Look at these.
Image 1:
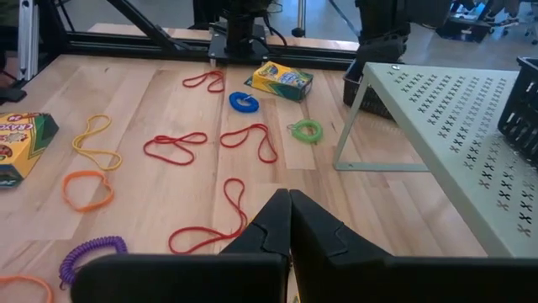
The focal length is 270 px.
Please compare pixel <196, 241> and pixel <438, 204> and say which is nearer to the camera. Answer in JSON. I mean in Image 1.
{"answer": "pixel <196, 241>"}
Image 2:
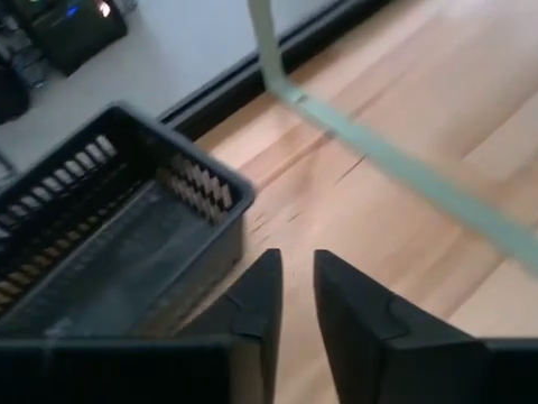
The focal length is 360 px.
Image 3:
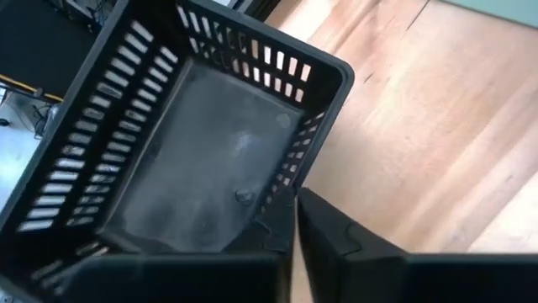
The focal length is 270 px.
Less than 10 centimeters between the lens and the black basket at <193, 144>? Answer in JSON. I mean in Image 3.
{"answer": false}
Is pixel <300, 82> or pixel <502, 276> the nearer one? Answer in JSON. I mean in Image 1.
{"answer": "pixel <502, 276>"}
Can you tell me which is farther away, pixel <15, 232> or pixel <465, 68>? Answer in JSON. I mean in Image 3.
{"answer": "pixel <465, 68>"}
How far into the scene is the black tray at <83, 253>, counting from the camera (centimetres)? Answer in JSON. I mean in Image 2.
{"answer_cm": 22.0}
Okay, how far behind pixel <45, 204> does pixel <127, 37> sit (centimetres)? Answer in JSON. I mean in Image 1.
{"answer_cm": 28.7}
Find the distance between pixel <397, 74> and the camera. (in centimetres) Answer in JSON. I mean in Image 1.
{"answer_cm": 26.9}
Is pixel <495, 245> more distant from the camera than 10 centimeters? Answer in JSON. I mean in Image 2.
{"answer": true}
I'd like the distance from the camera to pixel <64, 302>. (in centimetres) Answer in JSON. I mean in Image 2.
{"answer_cm": 20.3}
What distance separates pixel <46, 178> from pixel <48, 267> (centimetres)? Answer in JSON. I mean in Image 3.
{"answer_cm": 4.0}
